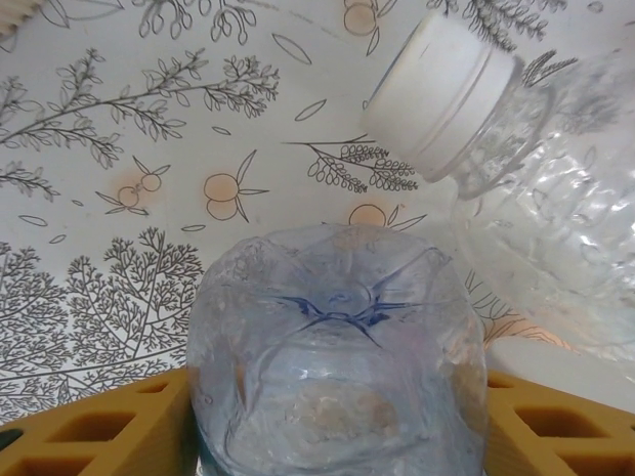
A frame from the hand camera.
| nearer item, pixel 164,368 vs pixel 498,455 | Pixel 498,455. |
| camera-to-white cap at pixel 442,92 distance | 8.0 centimetres. |
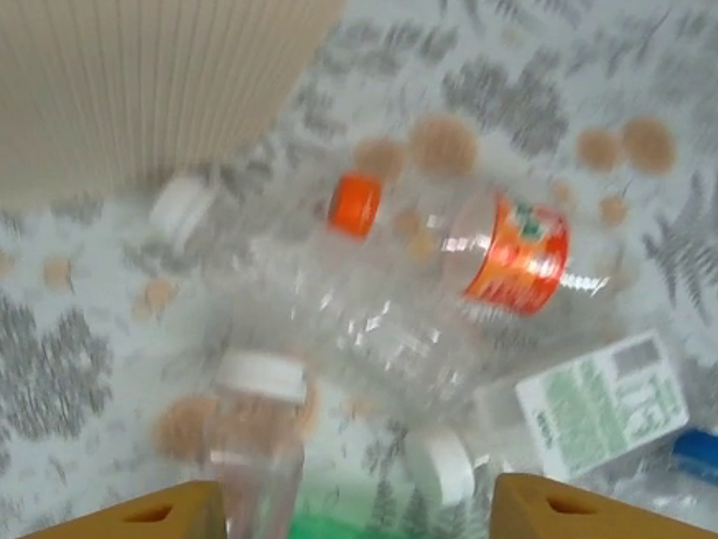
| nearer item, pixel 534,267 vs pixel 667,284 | Pixel 534,267. |
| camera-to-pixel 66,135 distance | 22.4 centimetres. |
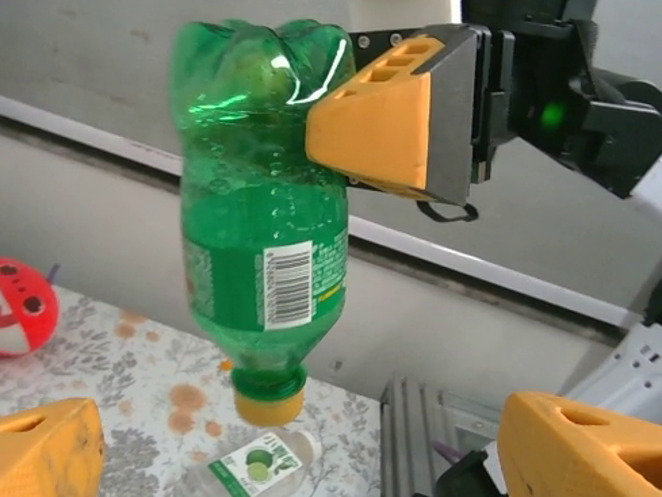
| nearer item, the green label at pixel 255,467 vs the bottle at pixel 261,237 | The bottle. |
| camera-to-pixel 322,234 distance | 18.0 centimetres. |
